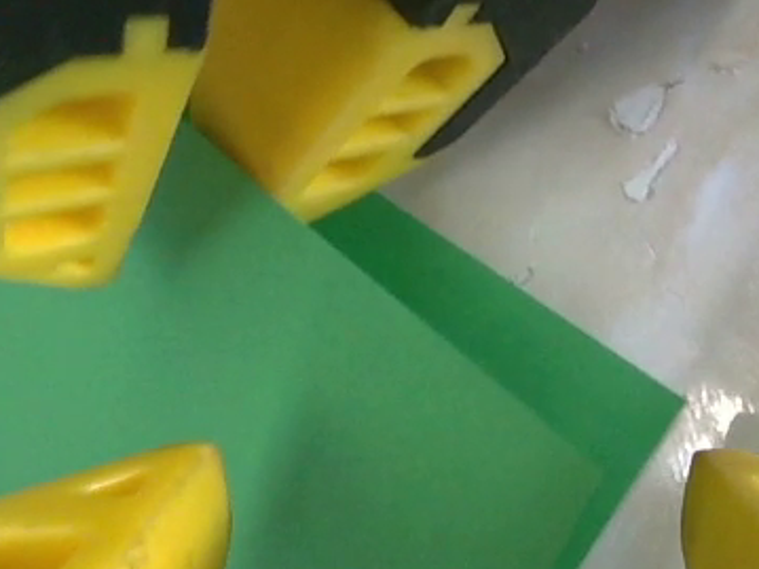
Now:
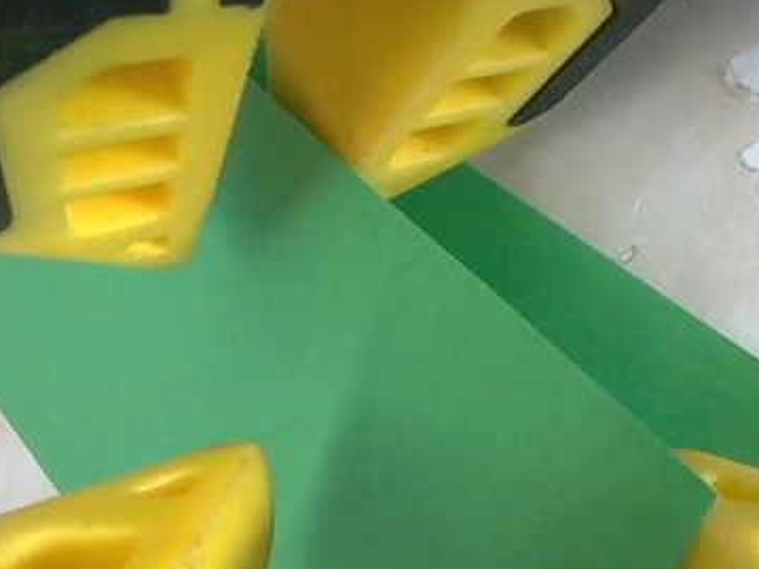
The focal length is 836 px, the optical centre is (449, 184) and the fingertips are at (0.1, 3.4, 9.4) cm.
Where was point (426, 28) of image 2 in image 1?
[341, 70]
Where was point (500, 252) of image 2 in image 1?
[410, 273]
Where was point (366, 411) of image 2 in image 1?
[286, 417]
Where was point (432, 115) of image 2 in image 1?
[345, 147]
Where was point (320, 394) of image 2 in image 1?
[242, 403]
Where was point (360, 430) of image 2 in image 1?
[280, 434]
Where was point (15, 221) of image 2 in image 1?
out of view
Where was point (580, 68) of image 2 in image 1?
[477, 108]
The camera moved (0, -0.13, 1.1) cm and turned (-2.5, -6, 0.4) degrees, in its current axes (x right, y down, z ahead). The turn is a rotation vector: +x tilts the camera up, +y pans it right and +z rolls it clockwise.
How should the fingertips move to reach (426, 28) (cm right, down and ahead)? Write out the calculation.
Same point in image 1: (341, 70)
Lens distortion: small
With the camera's turn undone = (341, 70) rotated by (2.5, 6, -0.4) degrees = (428, 34)
Shift in y = 34 − 28 = 6 px, too small to triangulate
Depth by eye ≈ 8.3 cm
Right of the camera = (x − centre x) × depth ÷ focal length = (426 − 449) × 8.3 ÷ 836 = -0.2 cm
Down from the camera = (y − centre y) × depth ÷ focal length = (28 − 184) × 8.3 ÷ 836 = -1.5 cm
From the fingertips = (right, down, depth) − fingertips = (-0.2, -1.5, 8.3) − (0.1, 3.4, 9.4) = (-0.3, -4.9, -1.1) cm
Would closing now pinch that exact spot? no
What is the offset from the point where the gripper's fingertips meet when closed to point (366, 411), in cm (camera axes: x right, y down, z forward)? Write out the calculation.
Same point in image 1: (286, 417)
Lens distortion: small
With the camera's turn undone = (286, 417) rotated by (2.5, 6, -0.4) degrees = (378, 376)
Shift in y = 376 − 411 = -35 px
Pixels from centre = 376 − 184 = 192 px
Depth = (focal length × move down − pixels from centre × move ahead) ÷ shift = (836 × (-0.13) − 192 × 1.1) ÷ (-35) = (-108.68 − 211.2) ÷ (-35) = -319.88 ÷ (-35) = 9.1 cm
Right of the camera = (x − centre x) × depth ÷ focal length = (366 − 449) × 9.1 ÷ 836 = -0.9 cm
Down from the camera = (y − centre y) × depth ÷ focal length = (411 − 184) × 9.1 ÷ 836 = 2.5 cm
From the fingertips = (right, down, depth) − fingertips = (-0.9, 2.5, 9.1) − (0.1, 3.4, 9.4) = (-1.0, -0.9, -0.3) cm
Would closing now pinch that exact spot? yes
